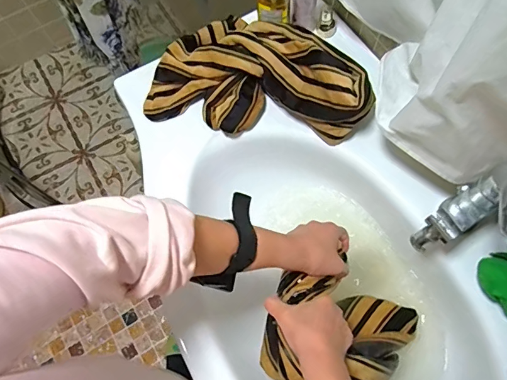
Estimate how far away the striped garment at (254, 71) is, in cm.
64.5
